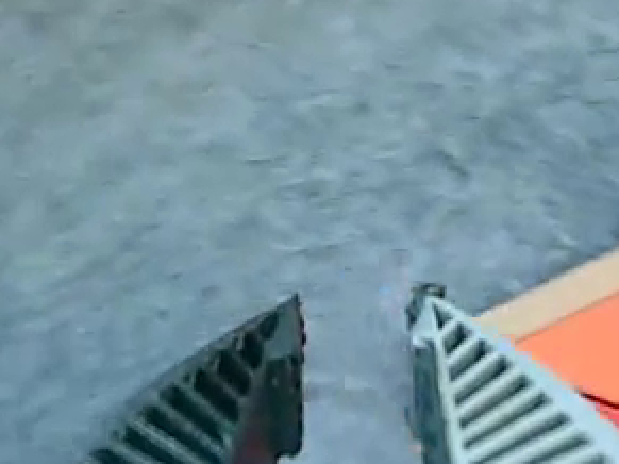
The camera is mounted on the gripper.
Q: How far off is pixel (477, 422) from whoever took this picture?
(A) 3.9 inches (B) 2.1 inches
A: A
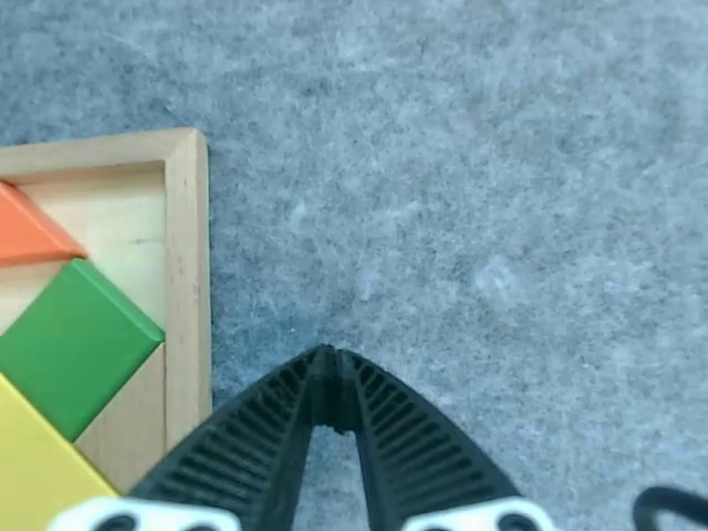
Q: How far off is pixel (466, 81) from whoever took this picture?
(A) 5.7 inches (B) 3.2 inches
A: A
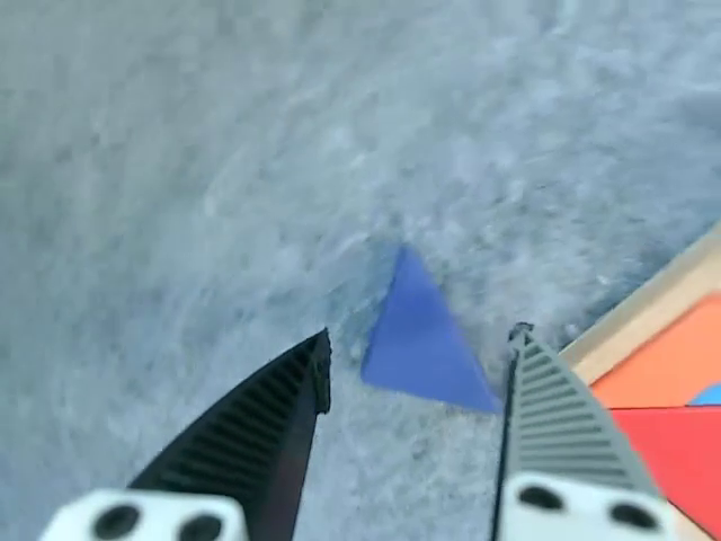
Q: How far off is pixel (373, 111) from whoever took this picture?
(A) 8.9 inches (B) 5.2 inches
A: B
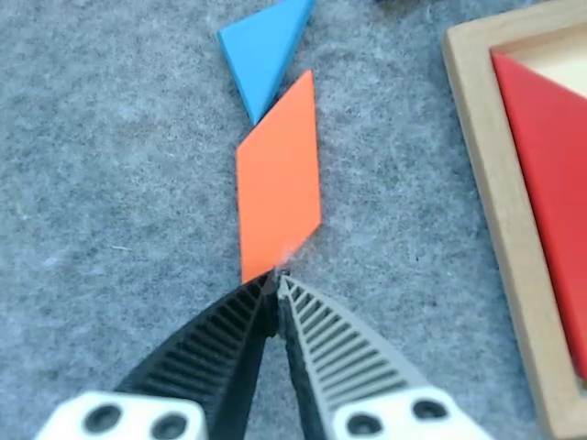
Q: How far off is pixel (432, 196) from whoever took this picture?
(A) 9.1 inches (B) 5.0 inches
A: B
